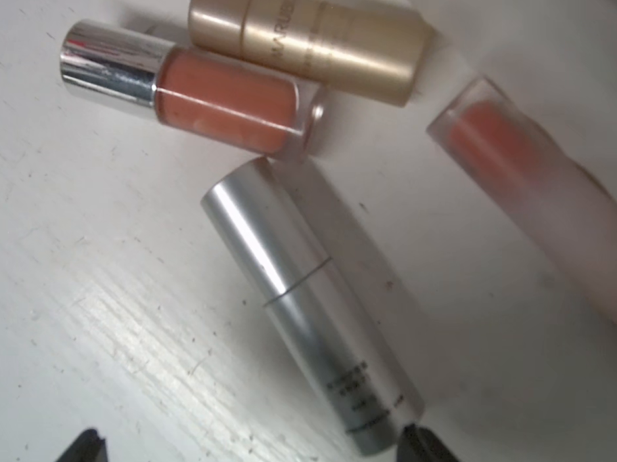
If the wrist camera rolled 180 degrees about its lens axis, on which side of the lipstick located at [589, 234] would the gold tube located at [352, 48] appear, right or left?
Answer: right
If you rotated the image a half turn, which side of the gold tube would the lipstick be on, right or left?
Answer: left
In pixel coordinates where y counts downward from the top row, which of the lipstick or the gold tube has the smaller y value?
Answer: the gold tube
